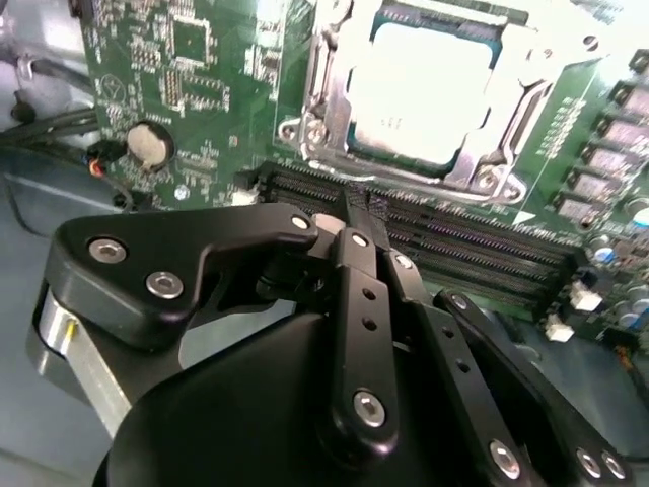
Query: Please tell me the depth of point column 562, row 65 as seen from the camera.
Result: 5.0 in
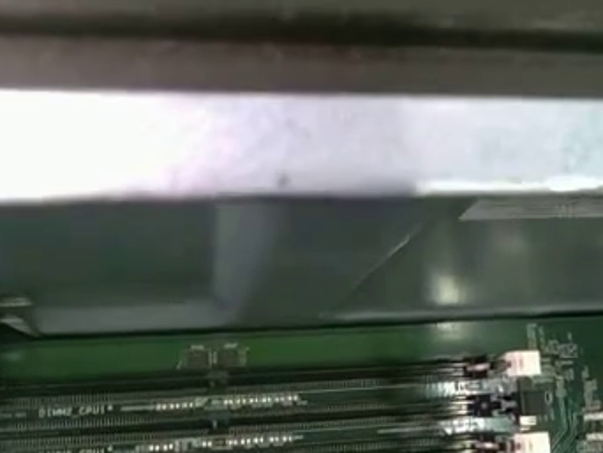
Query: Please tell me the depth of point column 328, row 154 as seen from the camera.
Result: 1.7 in
